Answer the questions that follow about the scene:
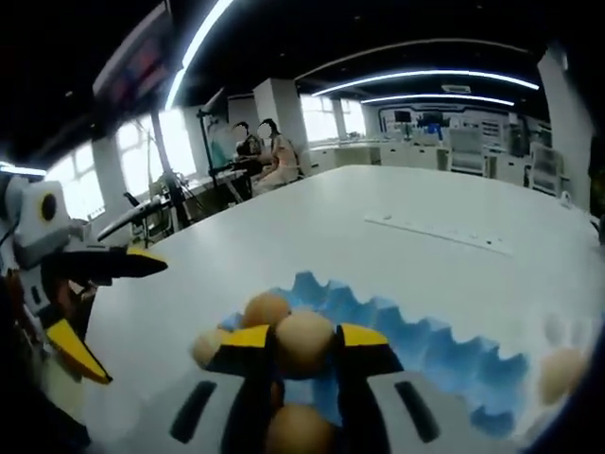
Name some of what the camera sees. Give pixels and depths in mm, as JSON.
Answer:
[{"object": "blue scalloped egg tray", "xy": [444, 357], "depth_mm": 94}]

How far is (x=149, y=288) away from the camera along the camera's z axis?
272mm

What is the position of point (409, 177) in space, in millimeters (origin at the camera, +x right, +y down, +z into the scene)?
(366, -199, 608)

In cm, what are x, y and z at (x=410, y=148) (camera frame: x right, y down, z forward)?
(127.5, -102.9, 200.1)

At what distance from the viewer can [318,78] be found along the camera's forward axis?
3811mm

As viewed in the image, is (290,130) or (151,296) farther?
(290,130)

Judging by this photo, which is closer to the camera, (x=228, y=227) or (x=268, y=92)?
(x=228, y=227)

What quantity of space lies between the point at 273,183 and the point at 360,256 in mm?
1982

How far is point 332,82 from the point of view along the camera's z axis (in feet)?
13.646

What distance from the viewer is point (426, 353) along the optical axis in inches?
3.97

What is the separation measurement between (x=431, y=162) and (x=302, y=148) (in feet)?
9.915

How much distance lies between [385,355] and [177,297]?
289 millimetres

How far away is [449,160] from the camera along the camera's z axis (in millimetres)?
1696

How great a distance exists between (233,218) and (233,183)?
169.0 cm

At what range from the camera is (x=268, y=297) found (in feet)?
0.497

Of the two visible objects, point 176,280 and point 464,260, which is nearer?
point 464,260

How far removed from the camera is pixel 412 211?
361 millimetres

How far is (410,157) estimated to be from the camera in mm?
2041
